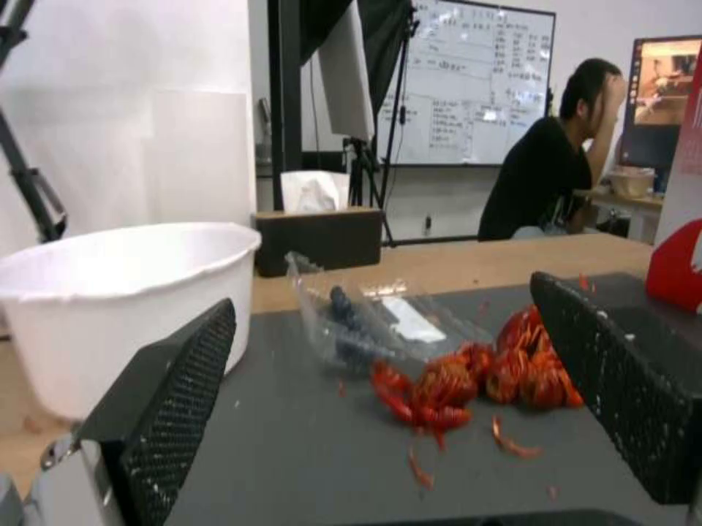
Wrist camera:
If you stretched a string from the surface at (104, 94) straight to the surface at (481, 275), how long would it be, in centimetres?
My estimate is 67.7 centimetres.

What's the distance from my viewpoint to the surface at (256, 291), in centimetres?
It's roughly 54.2 centimetres from the lens.

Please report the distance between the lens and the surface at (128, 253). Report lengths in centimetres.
Its depth is about 39.8 centimetres.

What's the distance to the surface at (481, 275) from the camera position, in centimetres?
Roughly 62.5 centimetres.

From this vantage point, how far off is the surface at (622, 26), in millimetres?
About 2868 millimetres from the camera.

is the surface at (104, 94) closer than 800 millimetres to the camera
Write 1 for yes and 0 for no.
1

